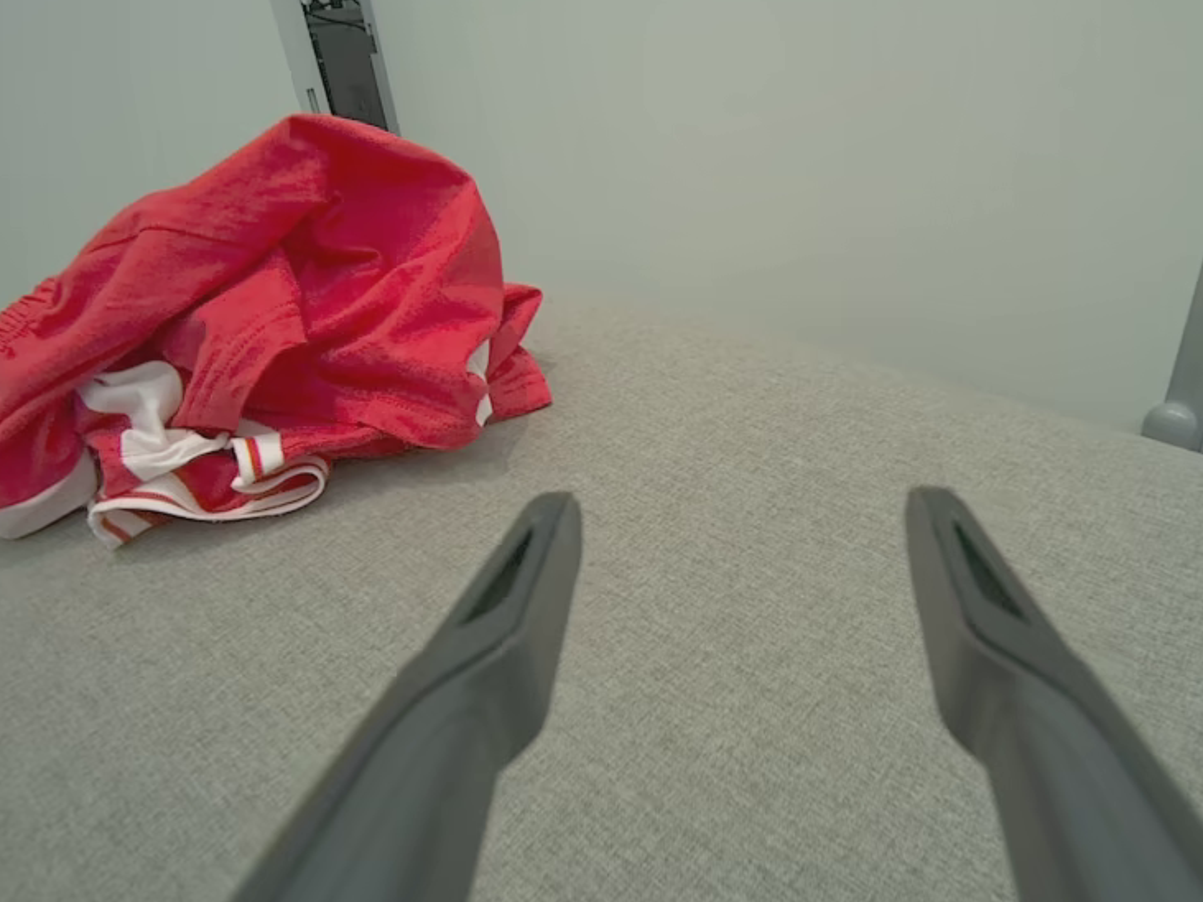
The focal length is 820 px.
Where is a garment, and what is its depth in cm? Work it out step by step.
Pixel: (234, 313)
Endpoints: (130, 206), (300, 508)
Span in the image = √((300 − 130)² + (508 − 206)²) = 347 px
Actual span ≈ 13.4 cm
Depth = focal length × actual span / span in the image = 820 × 13.4 / 347 = 31.7 cm
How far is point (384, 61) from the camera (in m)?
1.021
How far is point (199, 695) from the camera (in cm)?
25.8
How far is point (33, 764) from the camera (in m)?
0.244
